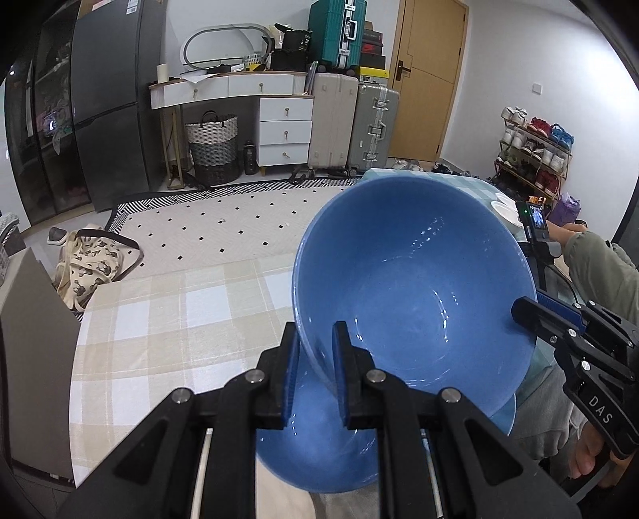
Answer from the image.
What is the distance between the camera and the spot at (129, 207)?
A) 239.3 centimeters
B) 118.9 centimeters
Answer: B
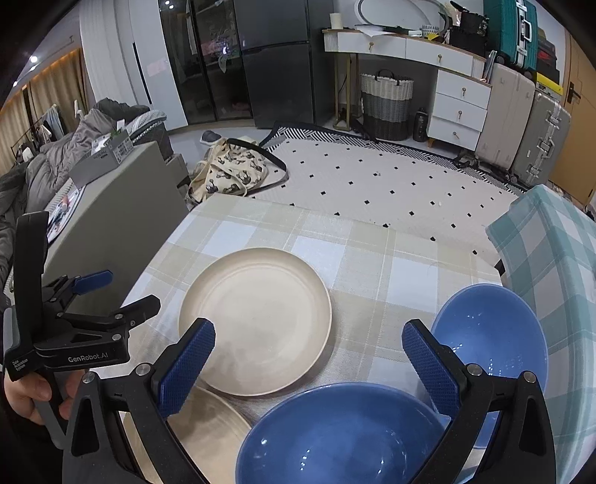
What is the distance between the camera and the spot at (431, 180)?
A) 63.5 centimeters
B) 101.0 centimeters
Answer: B
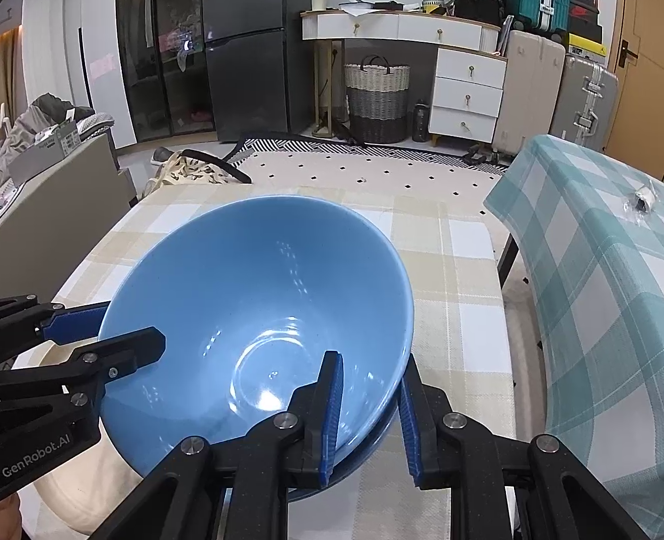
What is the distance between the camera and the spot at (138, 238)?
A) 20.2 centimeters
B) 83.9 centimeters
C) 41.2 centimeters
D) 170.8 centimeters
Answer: C
